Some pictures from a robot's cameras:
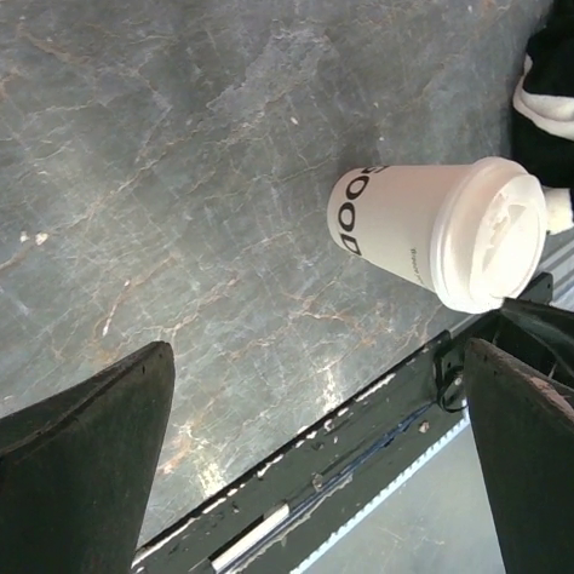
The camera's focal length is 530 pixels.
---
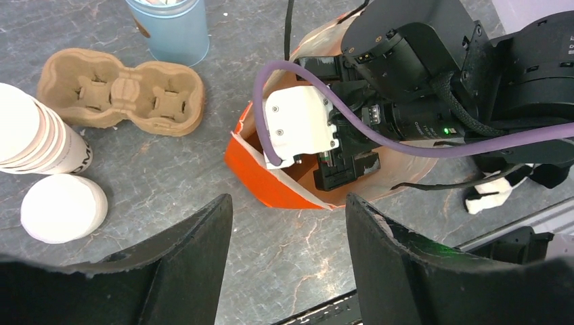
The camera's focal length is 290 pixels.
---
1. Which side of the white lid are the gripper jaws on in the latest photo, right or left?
right
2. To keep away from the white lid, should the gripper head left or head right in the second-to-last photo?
left
